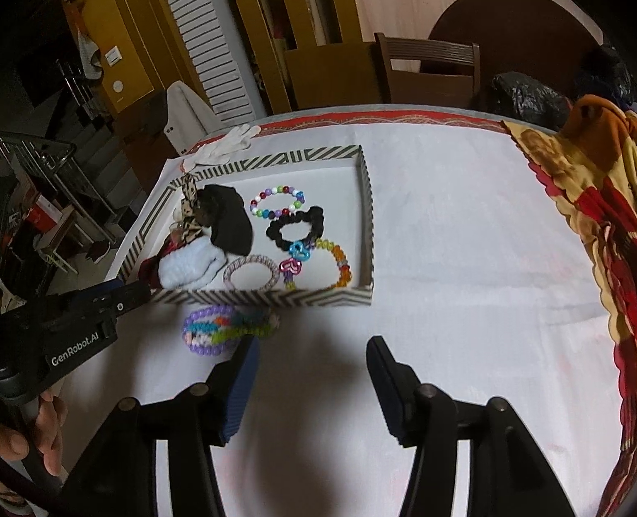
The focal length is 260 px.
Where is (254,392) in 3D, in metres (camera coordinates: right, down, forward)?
(-0.056, 0.116, 0.194)

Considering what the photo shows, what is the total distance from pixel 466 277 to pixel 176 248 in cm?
33.7

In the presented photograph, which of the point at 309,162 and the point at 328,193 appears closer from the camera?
the point at 328,193

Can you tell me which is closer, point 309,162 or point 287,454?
point 287,454

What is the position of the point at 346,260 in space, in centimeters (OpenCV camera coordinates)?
(2.8, 0.2, 25.6)

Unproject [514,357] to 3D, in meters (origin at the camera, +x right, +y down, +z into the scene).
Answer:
(0.180, 0.085, 0.167)

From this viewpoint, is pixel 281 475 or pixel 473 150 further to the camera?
pixel 473 150

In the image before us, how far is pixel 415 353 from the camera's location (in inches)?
7.57

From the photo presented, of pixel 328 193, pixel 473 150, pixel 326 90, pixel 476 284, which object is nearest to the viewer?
pixel 476 284

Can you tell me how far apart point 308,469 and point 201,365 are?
0.141 meters

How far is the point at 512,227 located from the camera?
24.8cm

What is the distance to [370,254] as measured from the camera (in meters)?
0.218

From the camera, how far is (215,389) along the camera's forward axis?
0.073m

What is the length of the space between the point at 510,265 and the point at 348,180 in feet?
0.763

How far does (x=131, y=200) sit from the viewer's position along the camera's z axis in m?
1.879

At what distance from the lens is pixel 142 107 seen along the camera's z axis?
2.442ft

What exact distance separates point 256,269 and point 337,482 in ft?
0.735

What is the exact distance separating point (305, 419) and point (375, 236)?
196mm

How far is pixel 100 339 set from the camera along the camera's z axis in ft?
0.290

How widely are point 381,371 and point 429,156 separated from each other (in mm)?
365

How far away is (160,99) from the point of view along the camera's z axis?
0.734m

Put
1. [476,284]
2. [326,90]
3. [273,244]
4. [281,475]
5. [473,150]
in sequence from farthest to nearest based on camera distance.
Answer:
1. [326,90]
2. [473,150]
3. [273,244]
4. [476,284]
5. [281,475]

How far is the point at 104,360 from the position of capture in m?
0.231
